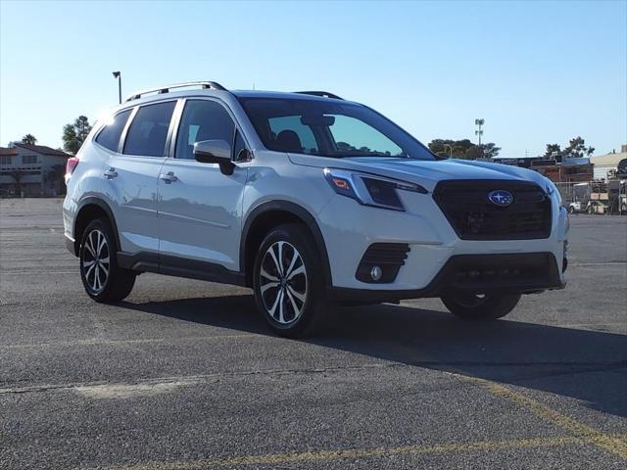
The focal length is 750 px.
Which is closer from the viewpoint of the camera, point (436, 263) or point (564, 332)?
point (436, 263)

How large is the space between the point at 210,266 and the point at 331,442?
10.3 feet

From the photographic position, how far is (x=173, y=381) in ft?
15.3

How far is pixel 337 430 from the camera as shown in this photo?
3.80m

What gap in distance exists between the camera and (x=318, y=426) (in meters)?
3.86

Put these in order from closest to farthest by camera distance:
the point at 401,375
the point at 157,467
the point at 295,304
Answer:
the point at 157,467, the point at 401,375, the point at 295,304

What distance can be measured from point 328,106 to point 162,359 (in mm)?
3090

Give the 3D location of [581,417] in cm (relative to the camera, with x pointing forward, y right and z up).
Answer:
(407, 144, -99)

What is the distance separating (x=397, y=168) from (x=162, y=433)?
2.70 meters

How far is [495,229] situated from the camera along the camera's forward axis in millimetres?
5523

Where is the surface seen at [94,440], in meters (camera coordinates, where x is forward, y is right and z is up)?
(3.63, -1.05, -0.99)

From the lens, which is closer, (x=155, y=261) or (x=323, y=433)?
(x=323, y=433)

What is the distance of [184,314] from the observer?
7199mm

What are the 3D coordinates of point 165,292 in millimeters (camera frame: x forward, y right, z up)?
(8734, -1719, -664)

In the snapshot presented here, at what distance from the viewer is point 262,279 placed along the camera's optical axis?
20.0 feet

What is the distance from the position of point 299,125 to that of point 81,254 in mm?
2969

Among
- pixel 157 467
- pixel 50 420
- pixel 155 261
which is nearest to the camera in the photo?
pixel 157 467

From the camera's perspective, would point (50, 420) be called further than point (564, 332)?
No

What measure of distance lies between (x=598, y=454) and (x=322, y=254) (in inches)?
102

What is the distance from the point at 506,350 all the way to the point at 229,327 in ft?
7.64

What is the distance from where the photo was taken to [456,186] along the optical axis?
543 centimetres

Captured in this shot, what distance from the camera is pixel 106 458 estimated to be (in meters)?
3.40

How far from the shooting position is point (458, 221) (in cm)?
539
